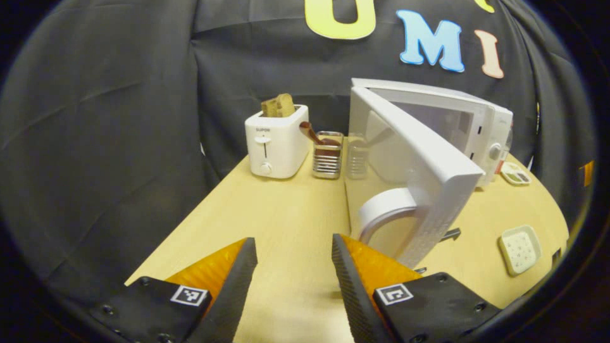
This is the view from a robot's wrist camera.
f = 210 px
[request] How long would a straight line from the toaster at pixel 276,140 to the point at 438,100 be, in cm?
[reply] 38.5 cm
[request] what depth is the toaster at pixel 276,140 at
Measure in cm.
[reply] 46.3 cm
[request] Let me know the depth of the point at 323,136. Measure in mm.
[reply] 546 mm
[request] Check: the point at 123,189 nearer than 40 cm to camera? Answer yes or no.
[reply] No
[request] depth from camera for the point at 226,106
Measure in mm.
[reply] 805 mm
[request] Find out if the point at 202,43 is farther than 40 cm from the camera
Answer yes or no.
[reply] Yes
